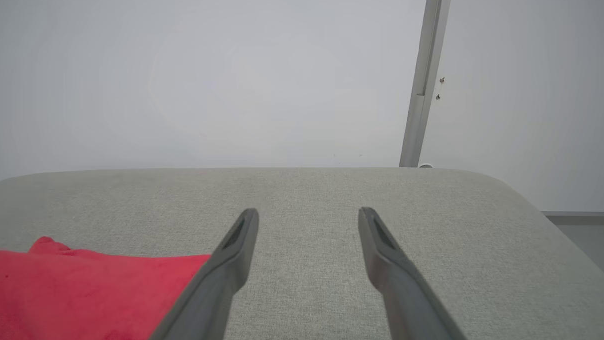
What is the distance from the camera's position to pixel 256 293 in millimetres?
233

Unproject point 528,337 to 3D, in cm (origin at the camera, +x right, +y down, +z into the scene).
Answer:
(18.6, 13.7, 18.9)

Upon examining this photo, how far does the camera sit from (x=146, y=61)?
54.6 cm

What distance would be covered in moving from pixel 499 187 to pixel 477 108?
0.309 m

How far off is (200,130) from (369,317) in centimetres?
57.1

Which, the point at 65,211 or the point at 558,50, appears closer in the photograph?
the point at 65,211

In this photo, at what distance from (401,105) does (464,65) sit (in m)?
0.176

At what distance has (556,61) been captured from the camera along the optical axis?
55.7 cm

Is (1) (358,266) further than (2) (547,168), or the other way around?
(2) (547,168)

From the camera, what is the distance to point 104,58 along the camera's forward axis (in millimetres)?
546

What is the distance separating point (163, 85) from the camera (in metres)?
0.573

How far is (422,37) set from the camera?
513 millimetres

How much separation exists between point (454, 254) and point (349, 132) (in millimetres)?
398

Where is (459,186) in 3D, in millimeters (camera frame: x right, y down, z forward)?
(258, 27, 399)

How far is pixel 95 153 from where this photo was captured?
0.669 metres

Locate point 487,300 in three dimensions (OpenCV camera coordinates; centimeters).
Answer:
(17.1, 12.0, 21.9)

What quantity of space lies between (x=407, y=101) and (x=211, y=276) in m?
0.600

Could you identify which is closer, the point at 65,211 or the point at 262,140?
the point at 65,211

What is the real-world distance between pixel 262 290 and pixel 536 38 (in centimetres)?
77.1

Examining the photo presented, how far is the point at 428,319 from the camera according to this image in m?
0.058

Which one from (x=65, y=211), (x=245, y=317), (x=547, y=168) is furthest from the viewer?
(x=547, y=168)

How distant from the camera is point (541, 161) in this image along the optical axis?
0.682 meters

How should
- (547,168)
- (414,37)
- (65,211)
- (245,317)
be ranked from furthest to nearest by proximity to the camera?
(547,168) > (414,37) > (65,211) > (245,317)
